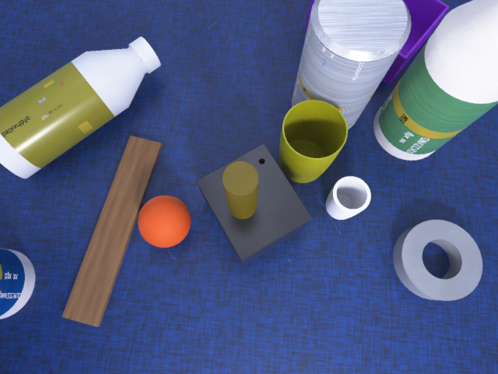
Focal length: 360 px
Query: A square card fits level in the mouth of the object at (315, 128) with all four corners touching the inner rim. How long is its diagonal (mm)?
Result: 46 mm.
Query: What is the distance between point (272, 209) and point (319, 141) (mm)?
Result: 99 mm.
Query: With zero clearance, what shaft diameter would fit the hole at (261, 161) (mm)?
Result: 5 mm.
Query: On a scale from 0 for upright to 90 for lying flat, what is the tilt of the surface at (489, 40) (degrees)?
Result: 29 degrees.
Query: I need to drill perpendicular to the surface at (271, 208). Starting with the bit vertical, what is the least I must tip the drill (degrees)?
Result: 0 degrees.
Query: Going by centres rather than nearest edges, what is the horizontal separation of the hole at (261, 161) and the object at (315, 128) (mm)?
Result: 45 mm.
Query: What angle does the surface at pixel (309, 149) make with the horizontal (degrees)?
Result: 0 degrees.
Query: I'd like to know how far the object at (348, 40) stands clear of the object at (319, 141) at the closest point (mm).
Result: 5 mm.
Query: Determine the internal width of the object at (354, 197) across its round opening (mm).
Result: 24 mm.
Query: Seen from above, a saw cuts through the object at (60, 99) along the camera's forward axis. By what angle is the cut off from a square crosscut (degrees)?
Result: 40 degrees.
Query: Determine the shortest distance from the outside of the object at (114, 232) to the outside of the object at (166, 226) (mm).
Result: 13 mm.
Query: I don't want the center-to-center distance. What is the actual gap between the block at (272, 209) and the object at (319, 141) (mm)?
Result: 11 mm.
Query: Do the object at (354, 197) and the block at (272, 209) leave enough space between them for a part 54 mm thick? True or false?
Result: False.
